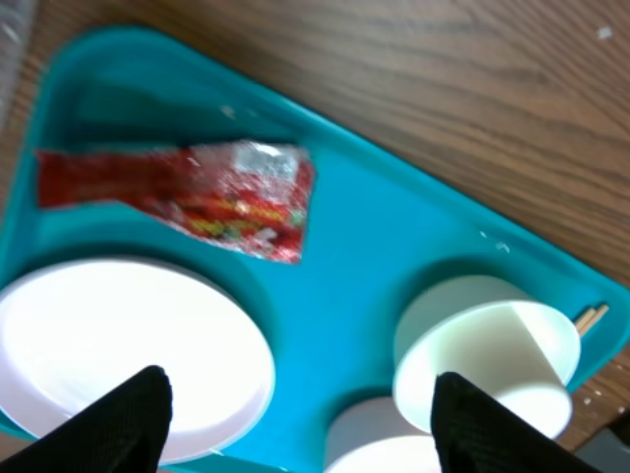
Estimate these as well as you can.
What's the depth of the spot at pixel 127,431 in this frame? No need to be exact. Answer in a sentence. The z-distance from the camera to the spot at pixel 127,431 is 7 centimetres.
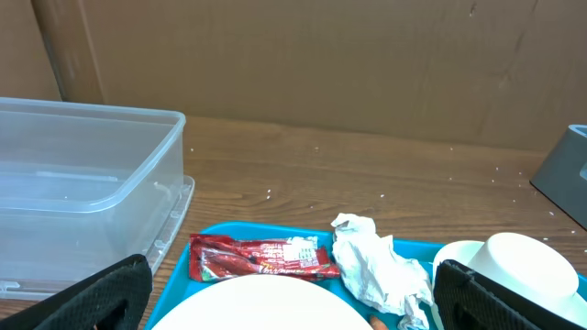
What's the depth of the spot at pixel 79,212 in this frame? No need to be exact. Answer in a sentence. The z-distance from the camera to the spot at pixel 79,212 is 22 centimetres.
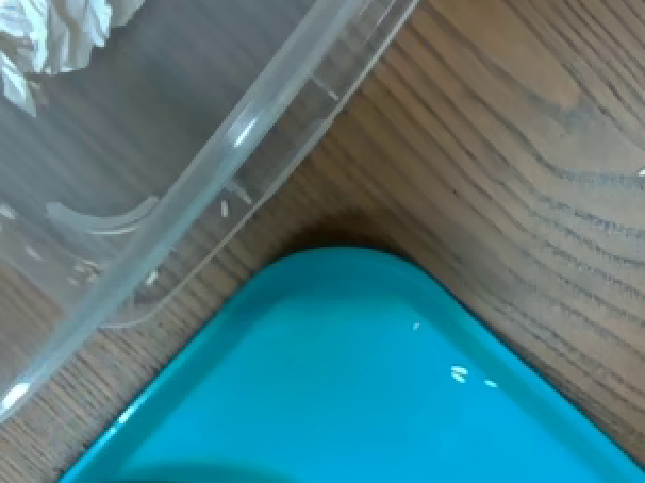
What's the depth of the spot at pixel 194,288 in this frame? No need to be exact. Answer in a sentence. The z-distance from the camera to the spot at pixel 194,288 is 26 centimetres.
